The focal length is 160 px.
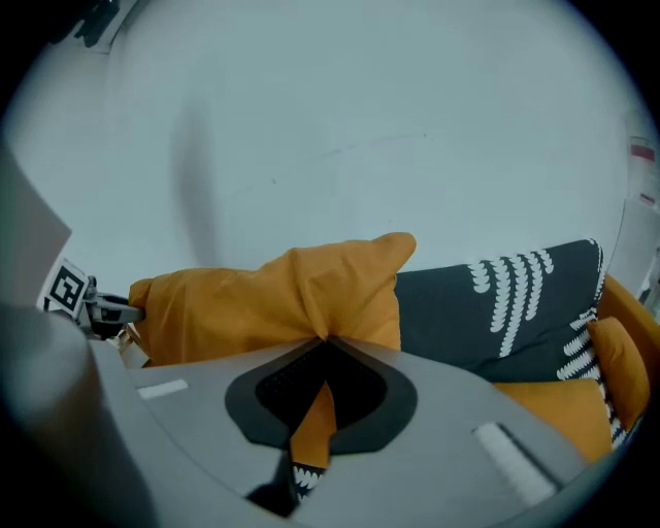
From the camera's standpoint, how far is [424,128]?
21.0 centimetres

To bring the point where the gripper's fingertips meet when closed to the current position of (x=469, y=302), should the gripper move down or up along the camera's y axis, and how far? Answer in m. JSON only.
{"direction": "down", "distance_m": 0.041}

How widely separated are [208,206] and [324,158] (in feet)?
1.20

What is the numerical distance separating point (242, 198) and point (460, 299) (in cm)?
57.6

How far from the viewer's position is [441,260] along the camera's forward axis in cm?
32.0

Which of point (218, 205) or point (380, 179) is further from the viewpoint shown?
point (218, 205)

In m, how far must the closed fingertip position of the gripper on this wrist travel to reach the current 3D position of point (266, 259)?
0.36

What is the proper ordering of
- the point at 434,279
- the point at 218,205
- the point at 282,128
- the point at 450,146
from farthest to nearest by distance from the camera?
the point at 218,205 > the point at 434,279 > the point at 282,128 > the point at 450,146

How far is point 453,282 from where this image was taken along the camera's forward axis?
29.4 centimetres

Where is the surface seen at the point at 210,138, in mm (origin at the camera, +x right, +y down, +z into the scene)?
(-307, -321, 282)

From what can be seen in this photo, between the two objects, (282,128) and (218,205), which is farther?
(218,205)

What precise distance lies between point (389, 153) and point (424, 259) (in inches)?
9.49

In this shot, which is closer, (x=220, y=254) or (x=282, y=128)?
(x=282, y=128)

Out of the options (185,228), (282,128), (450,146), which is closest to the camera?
(450,146)

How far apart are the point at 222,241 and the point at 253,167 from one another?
0.825ft

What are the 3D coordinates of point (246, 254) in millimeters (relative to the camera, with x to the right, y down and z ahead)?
(-242, -22, 428)

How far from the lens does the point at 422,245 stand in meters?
0.32

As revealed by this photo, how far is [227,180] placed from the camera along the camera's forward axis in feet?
1.09

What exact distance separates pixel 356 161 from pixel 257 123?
0.24 metres

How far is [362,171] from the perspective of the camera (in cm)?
27.7

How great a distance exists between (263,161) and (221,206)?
0.19 m

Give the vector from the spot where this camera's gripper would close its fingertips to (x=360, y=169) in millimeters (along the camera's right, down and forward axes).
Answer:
(68, -233, 169)

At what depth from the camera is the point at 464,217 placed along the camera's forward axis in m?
0.27

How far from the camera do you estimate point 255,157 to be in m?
0.30

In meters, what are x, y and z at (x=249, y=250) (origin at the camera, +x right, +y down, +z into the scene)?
(-0.231, -0.034, 0.420)

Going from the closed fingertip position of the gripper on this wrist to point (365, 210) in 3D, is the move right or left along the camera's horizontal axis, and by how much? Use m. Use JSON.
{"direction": "right", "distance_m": 0.083}

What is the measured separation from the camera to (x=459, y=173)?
0.760ft
